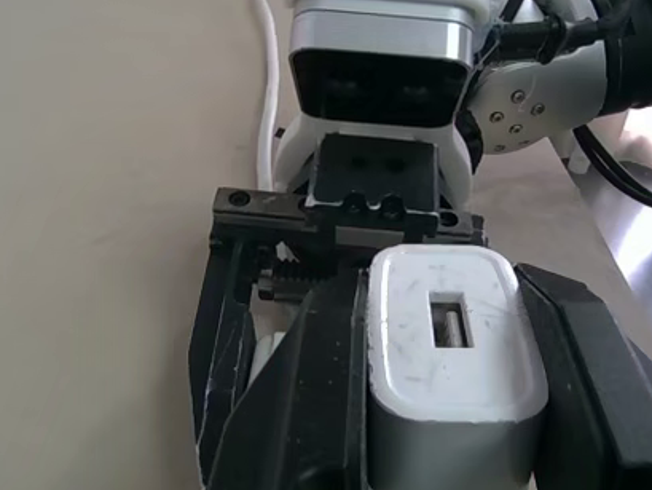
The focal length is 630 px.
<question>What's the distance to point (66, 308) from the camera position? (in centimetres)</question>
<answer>About 21.9cm</answer>
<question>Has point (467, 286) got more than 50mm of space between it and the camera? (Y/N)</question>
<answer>Y</answer>
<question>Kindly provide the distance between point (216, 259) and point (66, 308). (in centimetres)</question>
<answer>About 7.4cm</answer>
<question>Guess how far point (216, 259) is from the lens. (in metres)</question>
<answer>About 0.176m</answer>
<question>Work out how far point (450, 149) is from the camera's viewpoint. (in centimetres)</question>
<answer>About 18.8cm</answer>
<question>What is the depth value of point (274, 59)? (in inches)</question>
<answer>About 15.7in</answer>
